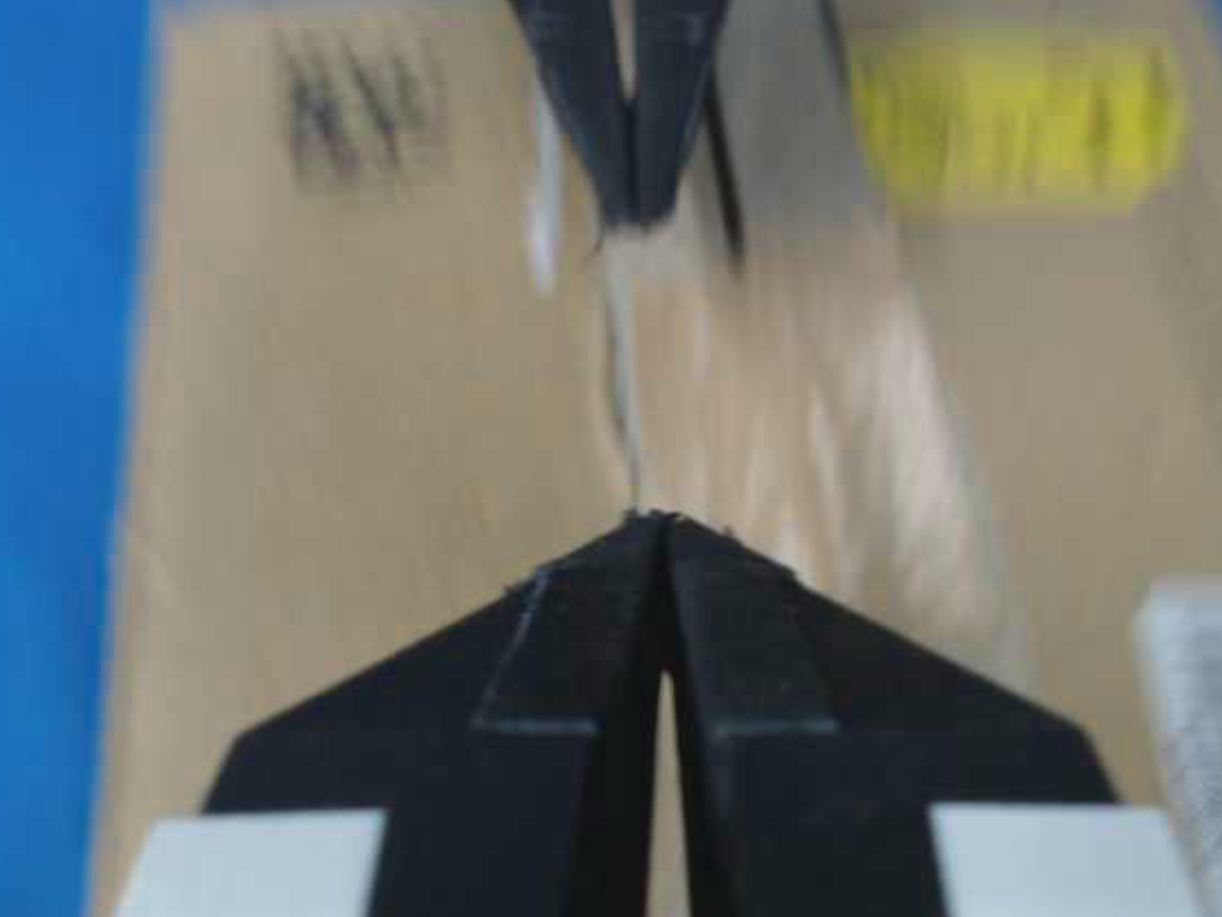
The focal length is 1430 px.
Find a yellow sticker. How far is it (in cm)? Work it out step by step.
Pixel: (999, 117)
Edges: (859, 121), (1184, 118)
Size in pixels = sqrt((1184 - 859)^2 + (121 - 118)^2) = 325 px
Real size ≈ 6.4 cm
Depth = focal length * real size / size in pixels = 1430 * 6.4 / 325 = 28.2 cm
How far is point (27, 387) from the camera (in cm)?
37.8
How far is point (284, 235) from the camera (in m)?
0.261
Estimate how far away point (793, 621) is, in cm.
11.4
